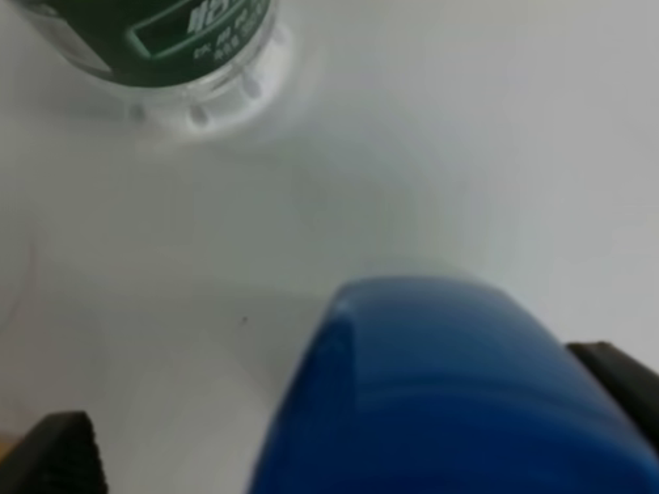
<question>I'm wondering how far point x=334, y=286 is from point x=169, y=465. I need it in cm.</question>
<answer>That's roughly 6.2 centimetres.</answer>
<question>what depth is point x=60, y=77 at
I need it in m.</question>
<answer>It's about 0.224 metres away.</answer>
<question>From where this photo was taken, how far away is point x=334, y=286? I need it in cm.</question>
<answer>Roughly 21.1 centimetres from the viewpoint.</answer>
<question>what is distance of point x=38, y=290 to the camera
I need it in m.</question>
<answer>About 0.213 metres from the camera.</answer>
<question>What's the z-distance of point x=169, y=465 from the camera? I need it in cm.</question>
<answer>Approximately 20.3 centimetres.</answer>
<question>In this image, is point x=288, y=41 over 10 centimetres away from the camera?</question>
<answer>Yes</answer>
